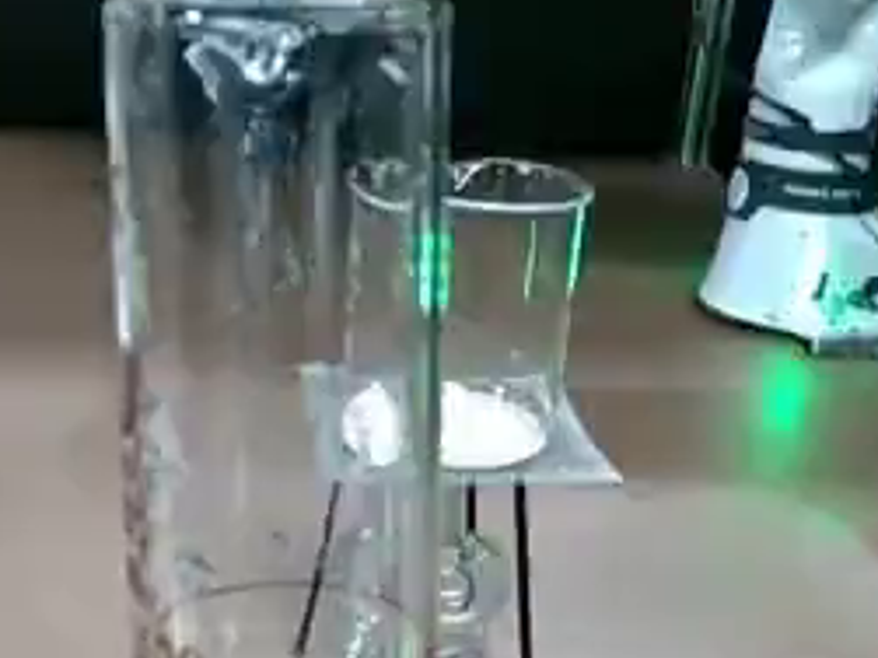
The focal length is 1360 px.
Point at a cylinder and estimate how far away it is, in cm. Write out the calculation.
Pixel: (267, 309)
Edge pixels: (131, 612), (432, 612)
Apparent size = 432 - 131 = 301 px
Real size ~ 2.8 cm
Distance = focal length * real size / apparent size = 1360 * 2.8 / 301 = 12.7 cm
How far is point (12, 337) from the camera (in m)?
1.07
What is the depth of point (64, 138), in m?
1.72
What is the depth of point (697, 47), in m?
1.80
